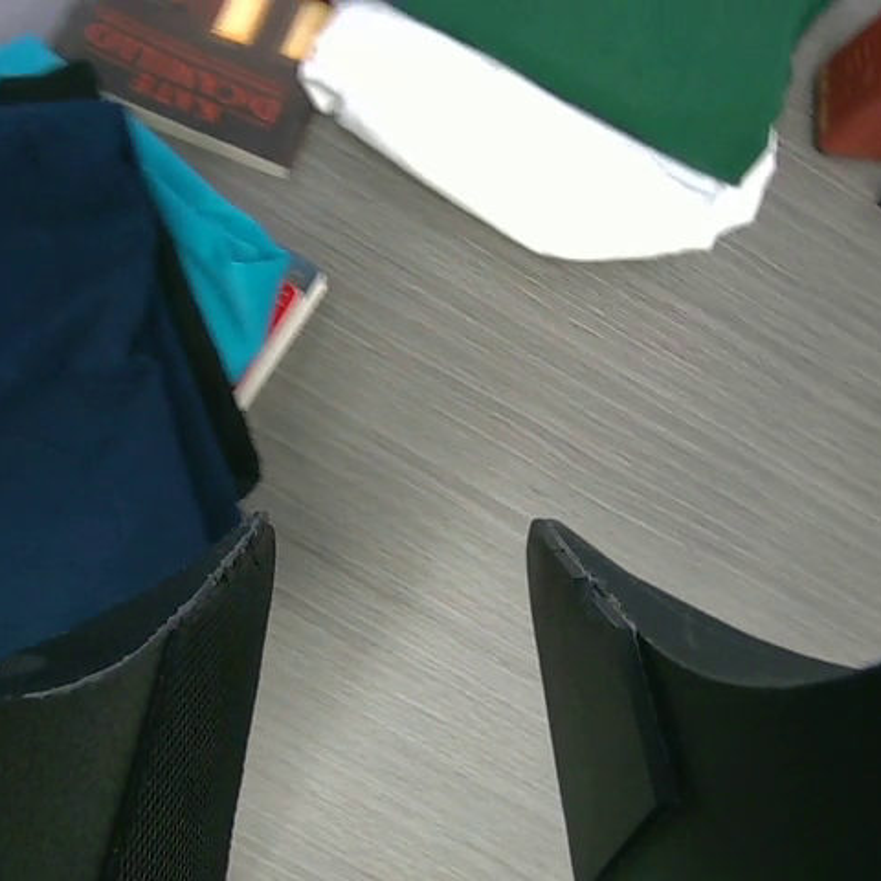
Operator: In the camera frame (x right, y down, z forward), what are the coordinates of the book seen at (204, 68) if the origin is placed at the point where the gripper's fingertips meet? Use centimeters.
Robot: (-11.0, -21.2, 21.9)
